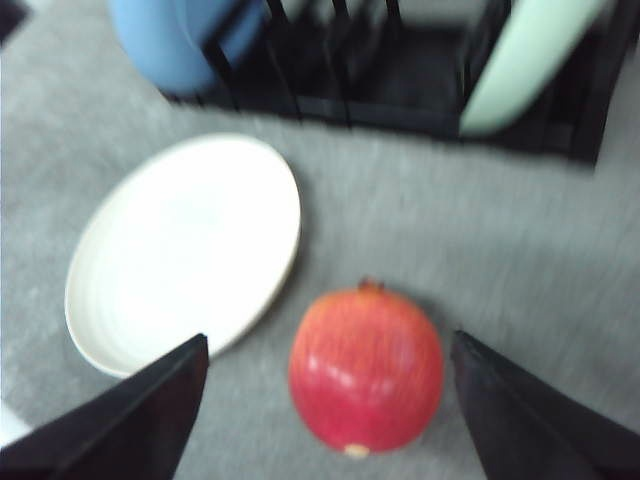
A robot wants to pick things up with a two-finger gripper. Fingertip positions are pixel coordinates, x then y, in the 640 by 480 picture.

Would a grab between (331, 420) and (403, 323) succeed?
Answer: No

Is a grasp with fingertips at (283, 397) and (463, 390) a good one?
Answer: Yes

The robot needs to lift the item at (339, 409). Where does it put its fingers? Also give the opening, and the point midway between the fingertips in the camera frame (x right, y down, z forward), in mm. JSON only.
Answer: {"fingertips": [[310, 447], [422, 299]], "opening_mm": 90, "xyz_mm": [20, 65, 224]}

